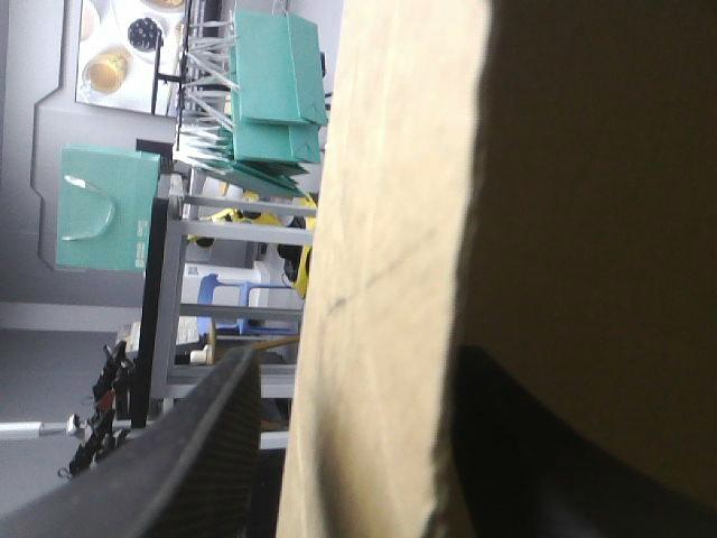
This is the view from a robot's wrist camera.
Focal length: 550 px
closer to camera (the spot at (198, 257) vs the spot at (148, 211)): spot at (148, 211)
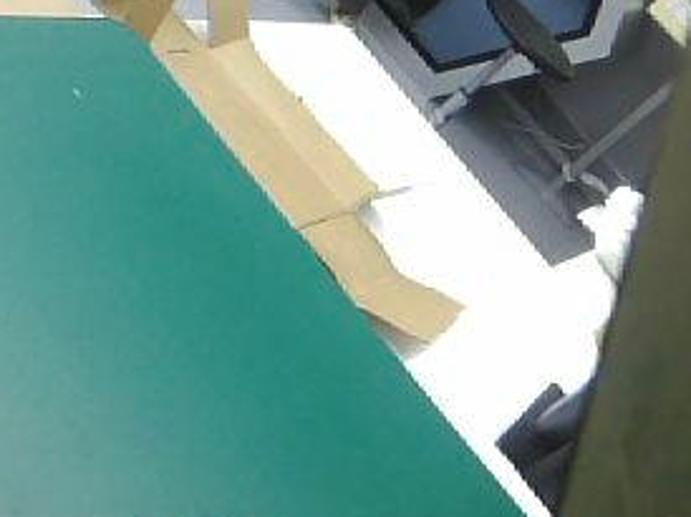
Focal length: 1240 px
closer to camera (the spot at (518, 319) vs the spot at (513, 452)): spot at (513, 452)
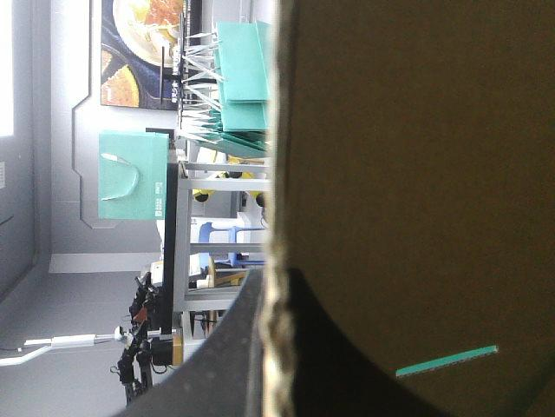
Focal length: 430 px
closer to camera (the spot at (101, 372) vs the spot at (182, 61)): spot at (182, 61)
